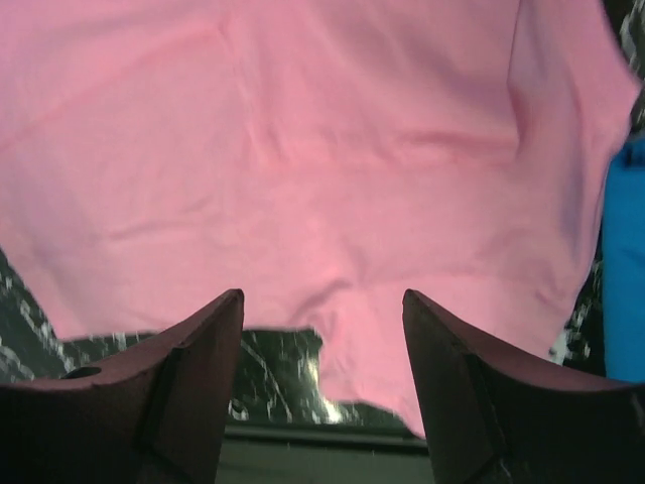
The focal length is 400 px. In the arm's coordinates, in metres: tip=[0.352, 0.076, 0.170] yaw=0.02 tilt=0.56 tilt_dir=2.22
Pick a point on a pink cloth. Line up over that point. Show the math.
Pink cloth: at (324, 156)
Going straight down, the gripper lands at: (399, 187)
Offset right in the picture ≈ -0.057 m
Offset up in the picture ≈ 0.019 m
Picture right, in the arm's axes = (cos(yaw), sin(yaw)) = (cos(0.02), sin(0.02)) = (1.000, 0.020)
Picture up, in the arm's axes = (-sin(yaw), cos(yaw)) = (-0.020, 1.000)
Move = offset right × picture right + offset up × picture up = -0.057 × (1.000, 0.020) + 0.019 × (-0.020, 1.000) = (-0.057, 0.018) m
Goal = tip + move = (0.352, 0.076) + (-0.057, 0.018) = (0.295, 0.094) m
Distance to move = √((-0.057)² + 0.018²) = 0.060 m
Lined up already (within 0.02 m)? 0.060 ≥ 0.02, so no
